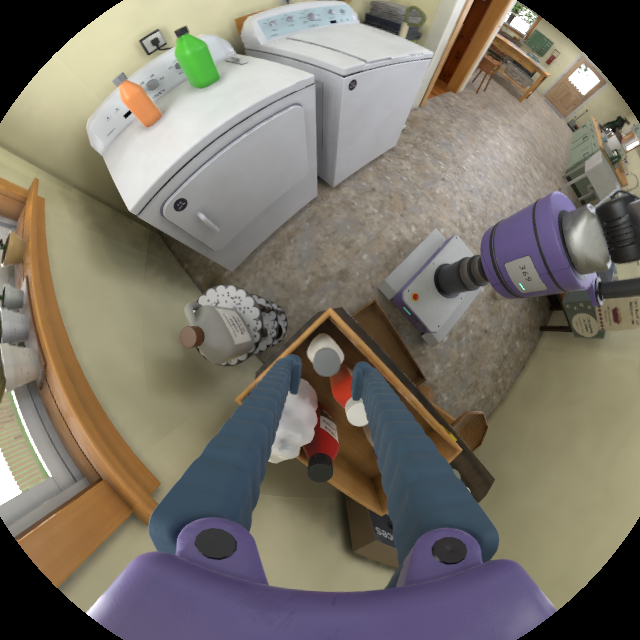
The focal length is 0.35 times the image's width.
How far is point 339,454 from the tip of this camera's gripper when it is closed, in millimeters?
444

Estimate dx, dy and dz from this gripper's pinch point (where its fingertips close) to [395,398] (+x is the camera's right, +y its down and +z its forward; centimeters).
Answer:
(5.2, -1.3, -12.6)

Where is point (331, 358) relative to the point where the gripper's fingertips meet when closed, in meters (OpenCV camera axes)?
(0.010, -0.015, 0.060)

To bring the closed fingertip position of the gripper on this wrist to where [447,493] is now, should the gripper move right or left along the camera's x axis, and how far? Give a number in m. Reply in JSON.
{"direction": "right", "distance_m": 0.035}

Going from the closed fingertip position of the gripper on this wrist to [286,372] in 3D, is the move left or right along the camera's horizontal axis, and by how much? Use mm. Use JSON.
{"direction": "left", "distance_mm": 44}

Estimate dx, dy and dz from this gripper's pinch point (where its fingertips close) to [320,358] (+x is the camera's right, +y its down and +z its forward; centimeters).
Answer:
(-0.8, -1.5, 6.0)

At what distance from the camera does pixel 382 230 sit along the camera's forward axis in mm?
1348

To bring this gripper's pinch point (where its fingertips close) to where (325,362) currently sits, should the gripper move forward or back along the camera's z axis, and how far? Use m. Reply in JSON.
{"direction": "forward", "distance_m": 0.060}

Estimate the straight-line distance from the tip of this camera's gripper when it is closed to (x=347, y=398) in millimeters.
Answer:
119

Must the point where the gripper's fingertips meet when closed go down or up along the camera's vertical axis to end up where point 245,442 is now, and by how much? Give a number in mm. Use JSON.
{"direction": "up", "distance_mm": 23}

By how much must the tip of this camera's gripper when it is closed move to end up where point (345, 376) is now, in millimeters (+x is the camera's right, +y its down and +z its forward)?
(43, 39, 154)

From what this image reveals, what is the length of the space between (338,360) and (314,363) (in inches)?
1.51

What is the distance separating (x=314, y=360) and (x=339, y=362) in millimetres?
40

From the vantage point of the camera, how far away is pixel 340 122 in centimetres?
74.3

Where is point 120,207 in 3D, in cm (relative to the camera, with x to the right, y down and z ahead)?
(-121.8, -68.7, 87.6)

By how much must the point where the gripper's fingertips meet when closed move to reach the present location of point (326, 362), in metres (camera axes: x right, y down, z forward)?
(0.002, -0.008, 0.060)

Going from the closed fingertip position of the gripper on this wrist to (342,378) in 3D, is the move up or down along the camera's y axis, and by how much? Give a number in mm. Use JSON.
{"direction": "down", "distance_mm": 42}

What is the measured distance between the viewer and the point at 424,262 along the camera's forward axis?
1.22m

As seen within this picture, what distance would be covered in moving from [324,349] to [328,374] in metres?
0.04

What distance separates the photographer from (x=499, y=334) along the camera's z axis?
1.34 meters
